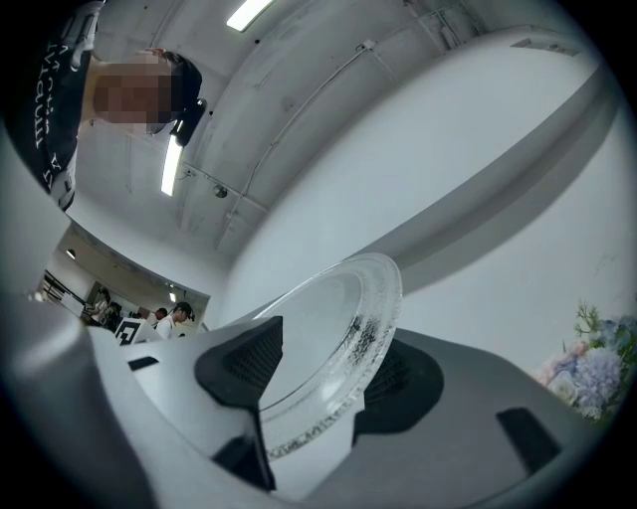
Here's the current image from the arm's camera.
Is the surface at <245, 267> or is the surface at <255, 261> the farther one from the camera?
the surface at <245, 267>

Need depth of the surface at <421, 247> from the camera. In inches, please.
19.9 in

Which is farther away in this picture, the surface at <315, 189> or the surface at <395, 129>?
the surface at <315, 189>

